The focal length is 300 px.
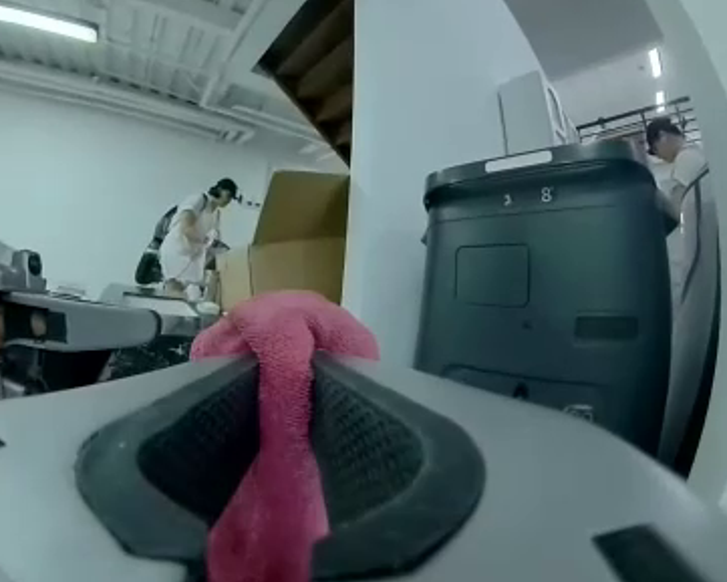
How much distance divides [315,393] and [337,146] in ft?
9.05

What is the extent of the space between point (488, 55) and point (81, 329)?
238.0cm

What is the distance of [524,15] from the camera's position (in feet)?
7.79

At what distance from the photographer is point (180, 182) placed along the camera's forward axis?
9.379 ft

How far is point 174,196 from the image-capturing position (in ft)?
9.31

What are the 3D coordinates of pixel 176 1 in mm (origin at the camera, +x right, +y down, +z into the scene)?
(-1259, -2014, 1224)

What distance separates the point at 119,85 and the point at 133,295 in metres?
2.70

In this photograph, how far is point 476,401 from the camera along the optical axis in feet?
0.25

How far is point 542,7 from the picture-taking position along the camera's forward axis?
2.23 meters

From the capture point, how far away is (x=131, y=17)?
130.0cm

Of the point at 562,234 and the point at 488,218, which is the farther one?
the point at 488,218

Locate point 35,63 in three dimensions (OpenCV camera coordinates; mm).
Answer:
(-3329, -2135, 1349)

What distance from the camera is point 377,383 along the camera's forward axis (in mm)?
90

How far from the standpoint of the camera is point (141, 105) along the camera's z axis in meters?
2.16

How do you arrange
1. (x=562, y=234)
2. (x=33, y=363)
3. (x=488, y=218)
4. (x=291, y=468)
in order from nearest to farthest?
(x=291, y=468) < (x=33, y=363) < (x=562, y=234) < (x=488, y=218)

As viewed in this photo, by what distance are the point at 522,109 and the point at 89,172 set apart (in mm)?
3853

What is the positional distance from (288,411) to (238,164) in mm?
3897

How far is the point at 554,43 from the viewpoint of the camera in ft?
8.95

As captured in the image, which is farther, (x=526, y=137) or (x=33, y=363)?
(x=526, y=137)

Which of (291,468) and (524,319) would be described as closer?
(291,468)

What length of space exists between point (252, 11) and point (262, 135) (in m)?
2.02

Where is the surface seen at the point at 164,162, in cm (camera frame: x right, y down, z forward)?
(-221.6, -136.2, 269.3)

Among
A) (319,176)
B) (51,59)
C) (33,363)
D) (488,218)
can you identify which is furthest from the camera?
(51,59)
